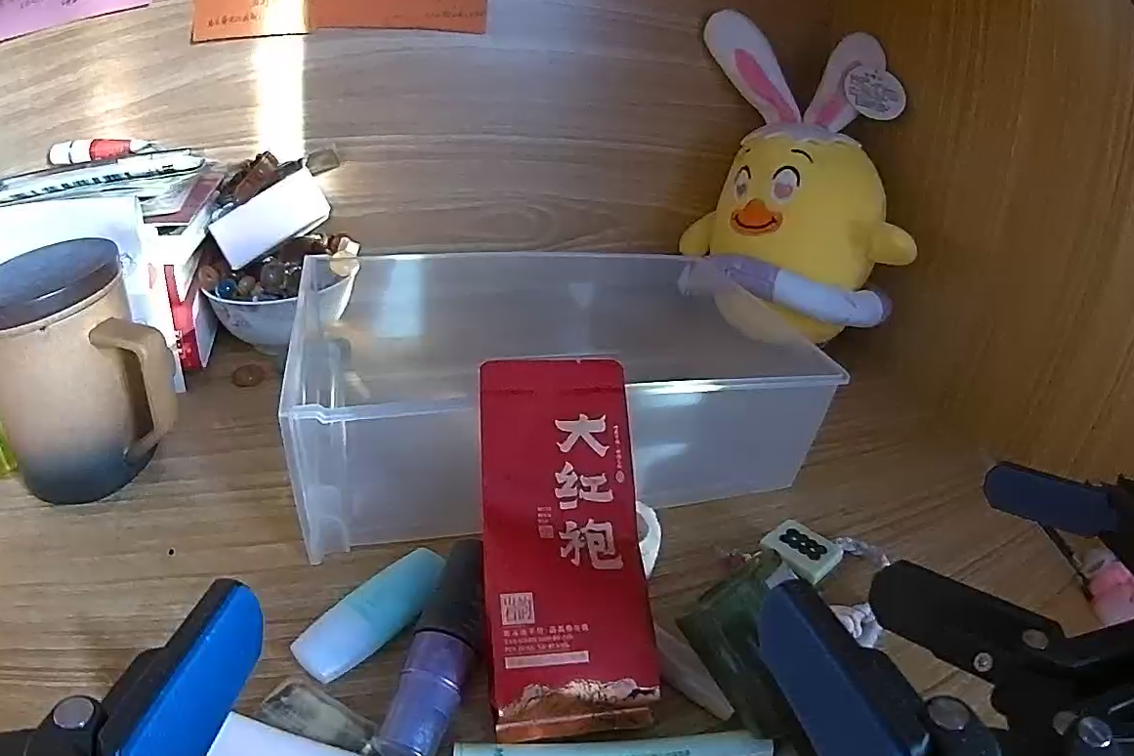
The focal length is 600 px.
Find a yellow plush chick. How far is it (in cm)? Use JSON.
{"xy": [801, 224], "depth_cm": 36.0}
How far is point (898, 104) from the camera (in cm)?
33.9
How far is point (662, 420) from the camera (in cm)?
22.5
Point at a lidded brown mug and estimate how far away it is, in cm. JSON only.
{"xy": [63, 370], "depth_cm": 21.4}
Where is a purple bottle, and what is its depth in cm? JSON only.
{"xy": [430, 683], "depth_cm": 17.8}
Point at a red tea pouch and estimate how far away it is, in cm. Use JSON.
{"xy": [567, 546], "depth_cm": 18.9}
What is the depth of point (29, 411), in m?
0.213
